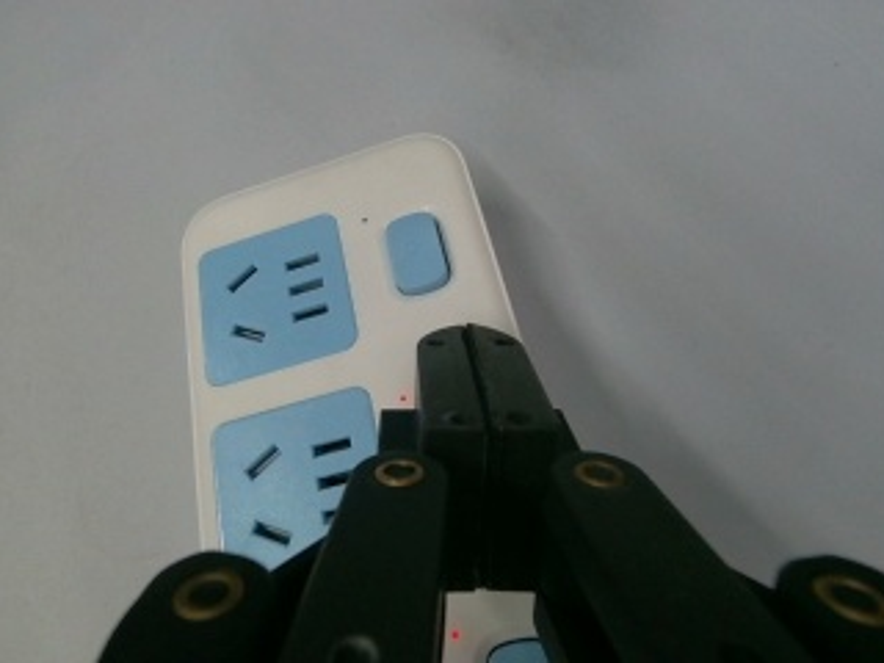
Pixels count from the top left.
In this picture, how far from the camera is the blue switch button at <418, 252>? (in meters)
0.124 meters
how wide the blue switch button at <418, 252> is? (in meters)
0.011 meters
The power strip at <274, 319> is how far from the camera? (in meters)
0.128 meters
